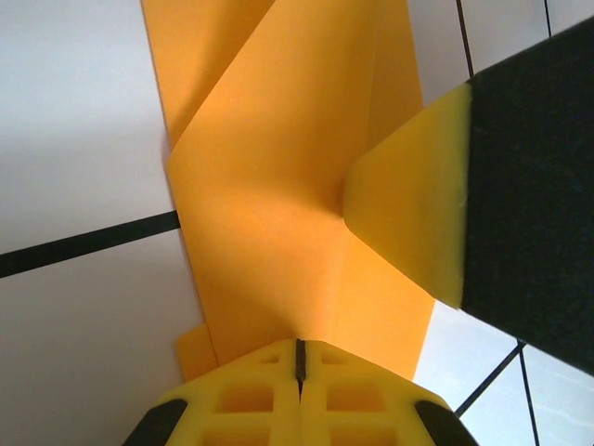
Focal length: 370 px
> From where the camera is, is the point at (395, 92) the more distant one compared to the point at (23, 262)?
yes
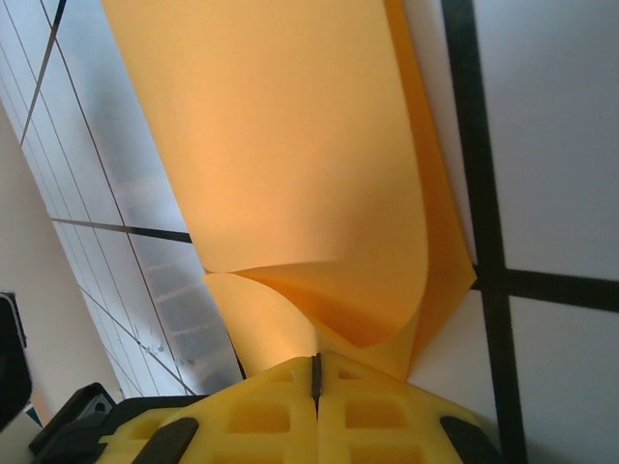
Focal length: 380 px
> From where the camera is, is the point at (115, 37) the more distant one compared to the point at (258, 220)?
yes
